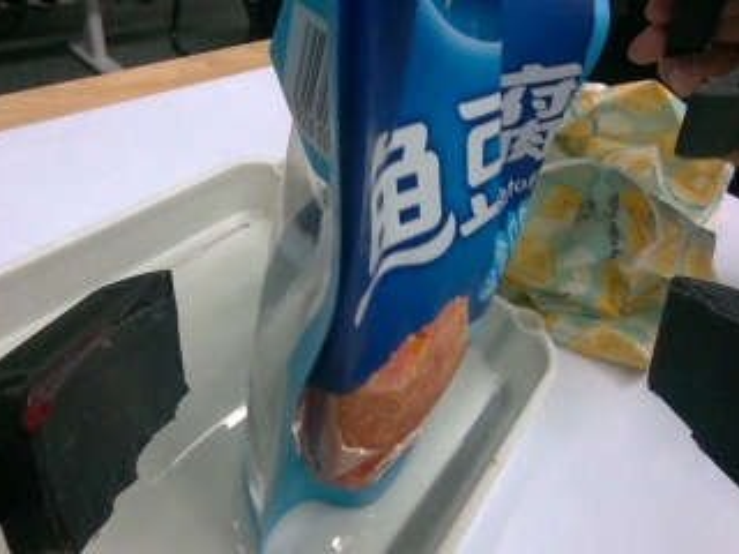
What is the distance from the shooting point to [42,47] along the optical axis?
166.6 centimetres

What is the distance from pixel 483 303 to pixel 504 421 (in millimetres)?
95

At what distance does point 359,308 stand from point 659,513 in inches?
8.17

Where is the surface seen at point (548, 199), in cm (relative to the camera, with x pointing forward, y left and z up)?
(26.7, -9.5, 4.1)

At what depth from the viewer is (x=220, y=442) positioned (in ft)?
0.698

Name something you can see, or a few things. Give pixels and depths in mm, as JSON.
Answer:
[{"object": "bag", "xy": [423, 231], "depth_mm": 124}]

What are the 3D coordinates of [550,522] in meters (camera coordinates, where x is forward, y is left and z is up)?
(0.218, -0.079, -0.107)

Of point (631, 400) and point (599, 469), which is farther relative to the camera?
point (631, 400)

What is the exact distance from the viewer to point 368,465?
0.173 meters

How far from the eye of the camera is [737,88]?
5.28 inches

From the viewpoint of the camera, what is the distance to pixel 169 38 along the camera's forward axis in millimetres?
1889

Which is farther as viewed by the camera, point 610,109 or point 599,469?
point 610,109

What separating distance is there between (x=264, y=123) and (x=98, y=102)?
0.142 meters

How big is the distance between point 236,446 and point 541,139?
0.561 feet

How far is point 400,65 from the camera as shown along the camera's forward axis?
9.7 centimetres

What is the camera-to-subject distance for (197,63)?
1.645 feet

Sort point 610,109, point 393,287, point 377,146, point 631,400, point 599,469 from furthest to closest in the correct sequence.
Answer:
point 610,109
point 631,400
point 599,469
point 393,287
point 377,146

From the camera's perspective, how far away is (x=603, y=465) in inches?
9.61
